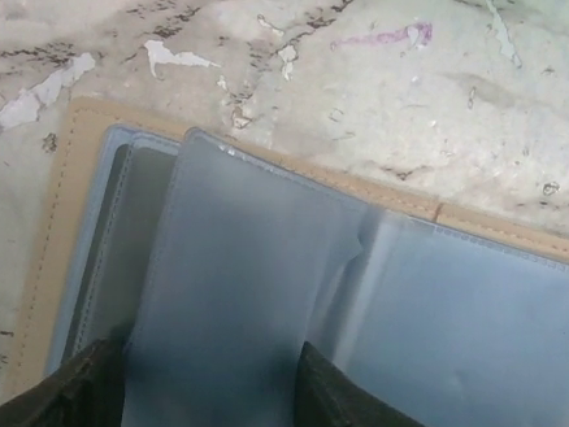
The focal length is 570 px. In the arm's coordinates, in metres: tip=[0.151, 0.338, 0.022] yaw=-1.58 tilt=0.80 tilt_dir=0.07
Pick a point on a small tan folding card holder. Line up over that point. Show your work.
Small tan folding card holder: pixel (224, 253)
Spot straight below the gripper: (206, 353)
Offset right in the picture ~ 0.005 m
Offset up in the picture ~ 0.026 m
Picture right, in the arm's axes = (cos(yaw), sin(yaw)) = (cos(-1.58), sin(-1.58)) = (-0.009, -1.000)
Picture up, in the arm's axes = (-sin(yaw), cos(yaw)) = (1.000, -0.009)
Move = offset right * picture right + offset up * picture up = 0.005 * (-0.009, -1.000) + 0.026 * (1.000, -0.009) = (0.026, -0.005) m
Goal = tip + move = (0.151, 0.338) + (0.026, -0.005) = (0.177, 0.333) m
Length of the move = sqrt(0.026**2 + (-0.005)**2) = 0.026 m
Lined up before moving (within 0.02 m)? 0.026 >= 0.02, so no
